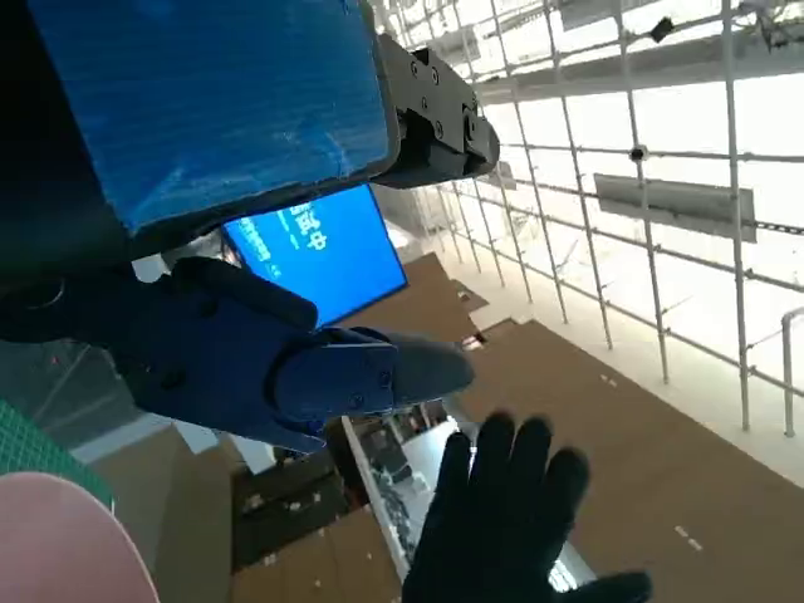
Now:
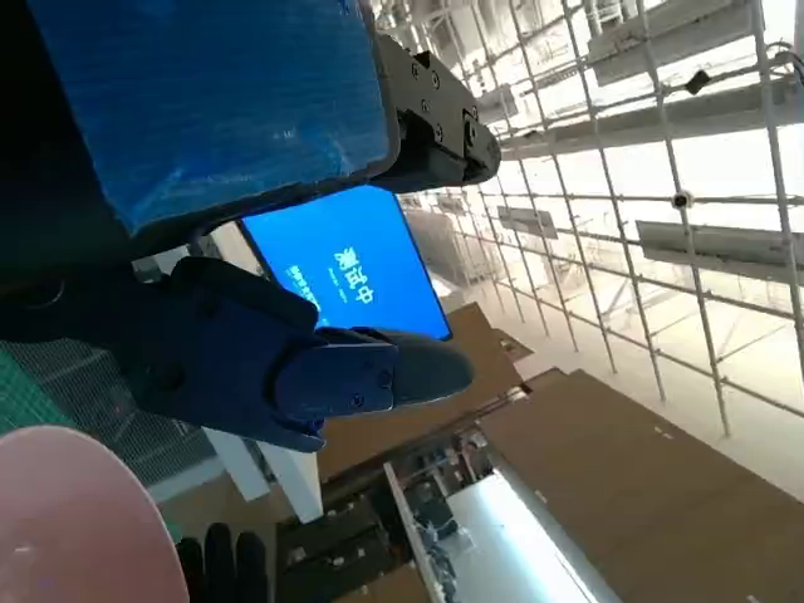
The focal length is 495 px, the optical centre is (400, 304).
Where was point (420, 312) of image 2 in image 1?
[376, 264]
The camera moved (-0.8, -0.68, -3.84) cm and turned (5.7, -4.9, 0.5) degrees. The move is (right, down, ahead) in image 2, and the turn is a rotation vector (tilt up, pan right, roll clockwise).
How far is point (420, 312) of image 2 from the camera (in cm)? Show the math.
In image 1: (376, 264)
Lens distortion: small
Corrected for the turn = (376, 264) rotated by (-5.7, 4.9, -0.5) degrees = (418, 313)
Parallax in x = 418 - 420 = -2 px, too small to triangulate
Estimated depth: about 125.2 cm
